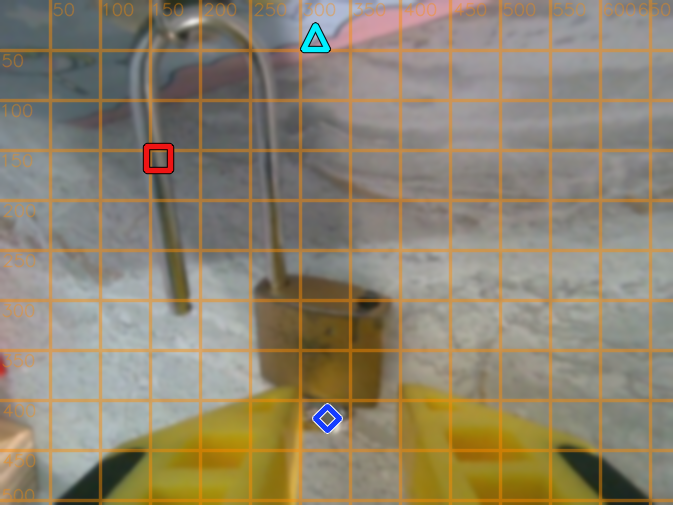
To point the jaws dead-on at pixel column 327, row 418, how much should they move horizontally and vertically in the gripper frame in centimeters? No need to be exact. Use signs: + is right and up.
(+0, -1)

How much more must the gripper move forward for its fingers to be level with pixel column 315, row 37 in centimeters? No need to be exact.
3

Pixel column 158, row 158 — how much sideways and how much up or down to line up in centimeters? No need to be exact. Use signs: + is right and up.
(-3, +6)

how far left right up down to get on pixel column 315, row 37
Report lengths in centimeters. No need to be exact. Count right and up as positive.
(-1, +8)

